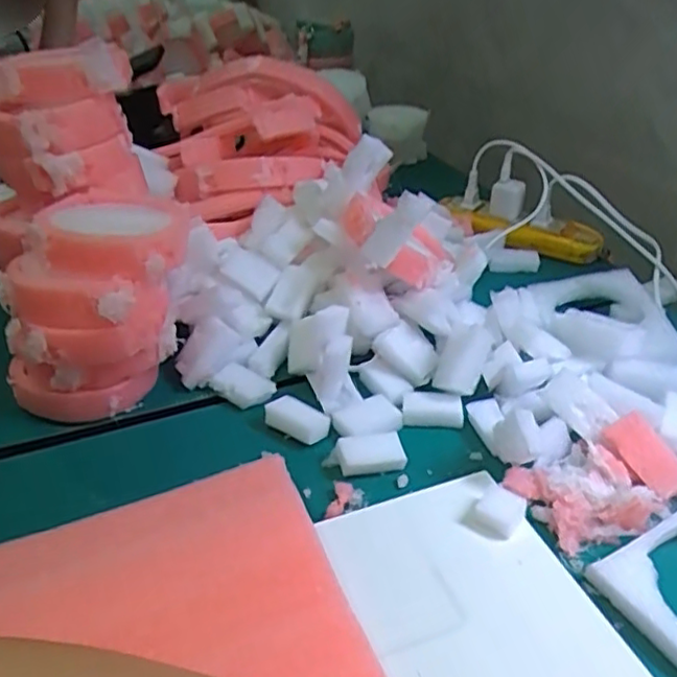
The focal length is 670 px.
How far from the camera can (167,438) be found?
489 mm

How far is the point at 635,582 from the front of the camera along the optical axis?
0.357 m

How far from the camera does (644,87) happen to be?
0.789m

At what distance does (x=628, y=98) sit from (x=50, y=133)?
67.6cm

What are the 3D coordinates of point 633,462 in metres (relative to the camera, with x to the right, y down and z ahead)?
(0.187, 0.079, 0.426)

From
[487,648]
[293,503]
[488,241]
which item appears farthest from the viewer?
[488,241]

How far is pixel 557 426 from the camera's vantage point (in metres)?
0.452

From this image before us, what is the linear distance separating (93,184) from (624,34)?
2.175ft

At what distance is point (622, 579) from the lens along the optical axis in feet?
1.177

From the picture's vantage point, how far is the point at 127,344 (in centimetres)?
45.2

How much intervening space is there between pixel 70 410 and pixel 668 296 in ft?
1.726

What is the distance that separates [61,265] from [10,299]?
4.9 centimetres

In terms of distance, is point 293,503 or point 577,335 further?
point 577,335

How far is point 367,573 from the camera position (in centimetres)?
37.7

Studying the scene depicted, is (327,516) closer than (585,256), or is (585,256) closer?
(327,516)

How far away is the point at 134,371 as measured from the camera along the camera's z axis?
1.563ft

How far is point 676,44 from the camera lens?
0.721 m

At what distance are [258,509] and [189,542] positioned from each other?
4.1cm

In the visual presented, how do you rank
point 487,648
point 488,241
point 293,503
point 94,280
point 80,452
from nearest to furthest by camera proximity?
point 487,648 → point 293,503 → point 94,280 → point 80,452 → point 488,241

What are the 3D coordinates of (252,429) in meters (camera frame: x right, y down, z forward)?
(-0.063, 0.067, 0.490)

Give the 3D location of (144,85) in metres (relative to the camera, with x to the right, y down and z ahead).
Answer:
(-0.264, -0.345, 0.915)

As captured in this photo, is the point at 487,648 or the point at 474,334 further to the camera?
the point at 474,334

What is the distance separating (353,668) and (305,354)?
0.840ft
